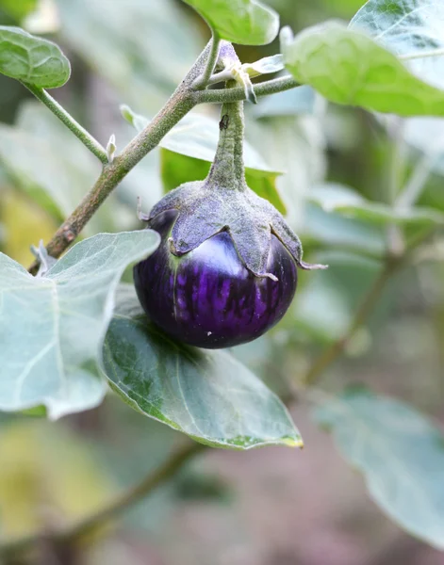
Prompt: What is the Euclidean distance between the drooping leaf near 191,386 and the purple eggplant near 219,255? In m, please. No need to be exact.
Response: 0.06 meters

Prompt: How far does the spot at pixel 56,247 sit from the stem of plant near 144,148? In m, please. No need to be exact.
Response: 0.06 meters

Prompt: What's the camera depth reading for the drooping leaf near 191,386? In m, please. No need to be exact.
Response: 0.40 meters

